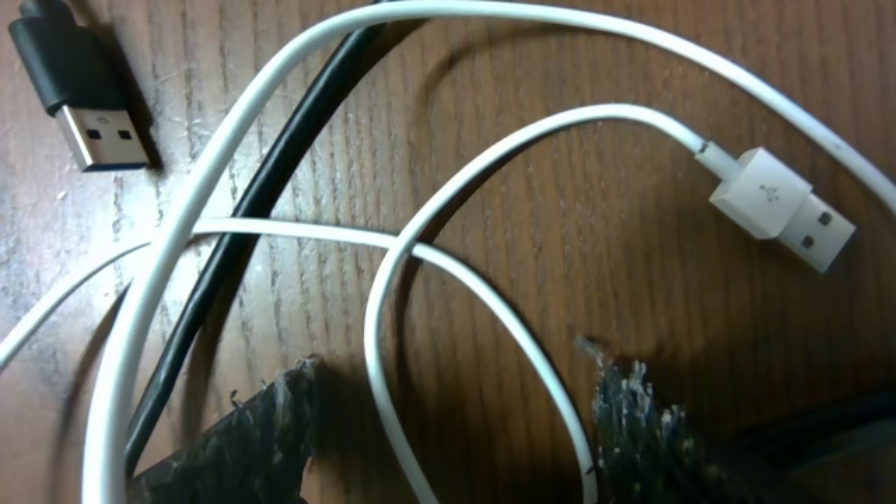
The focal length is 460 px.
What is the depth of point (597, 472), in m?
0.084
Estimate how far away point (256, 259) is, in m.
0.098
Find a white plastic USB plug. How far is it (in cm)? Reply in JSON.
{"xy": [780, 210], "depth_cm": 9.0}
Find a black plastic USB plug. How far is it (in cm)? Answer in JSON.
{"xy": [84, 104], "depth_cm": 8.9}
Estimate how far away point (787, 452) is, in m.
0.094
